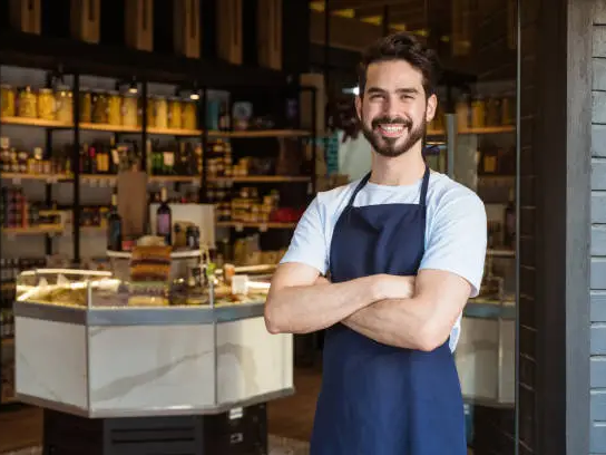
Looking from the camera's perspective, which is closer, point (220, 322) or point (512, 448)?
point (512, 448)

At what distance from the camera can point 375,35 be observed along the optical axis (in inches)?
483

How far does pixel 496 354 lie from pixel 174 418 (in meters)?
2.28

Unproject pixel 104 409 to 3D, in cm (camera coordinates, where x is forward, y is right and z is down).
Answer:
(511, -102, 94)

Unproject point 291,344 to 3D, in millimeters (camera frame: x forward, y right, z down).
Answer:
(5687, -67, 667)

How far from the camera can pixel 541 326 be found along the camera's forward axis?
10.4 feet

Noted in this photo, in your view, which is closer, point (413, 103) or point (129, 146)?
point (413, 103)

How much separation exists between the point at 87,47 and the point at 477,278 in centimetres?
614

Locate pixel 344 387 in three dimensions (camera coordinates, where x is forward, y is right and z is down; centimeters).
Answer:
(236, 10, 38)

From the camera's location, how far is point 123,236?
5981mm

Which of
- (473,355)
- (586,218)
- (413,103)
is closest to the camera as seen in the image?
(413,103)

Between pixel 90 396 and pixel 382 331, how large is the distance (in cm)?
320

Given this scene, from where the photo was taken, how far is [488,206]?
346 centimetres

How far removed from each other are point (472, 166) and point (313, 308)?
1471 mm

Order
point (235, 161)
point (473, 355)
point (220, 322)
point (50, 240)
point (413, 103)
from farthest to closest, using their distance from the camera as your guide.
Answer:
point (235, 161), point (50, 240), point (220, 322), point (473, 355), point (413, 103)

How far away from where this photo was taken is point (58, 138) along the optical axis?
839 centimetres

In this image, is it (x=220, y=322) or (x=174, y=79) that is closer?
(x=220, y=322)

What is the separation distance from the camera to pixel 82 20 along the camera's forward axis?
7846mm

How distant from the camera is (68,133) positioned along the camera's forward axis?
8384mm

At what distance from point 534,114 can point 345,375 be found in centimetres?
130

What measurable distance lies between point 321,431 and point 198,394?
2.84 metres

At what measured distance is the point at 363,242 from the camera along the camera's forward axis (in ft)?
7.81

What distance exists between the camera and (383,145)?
7.61 feet
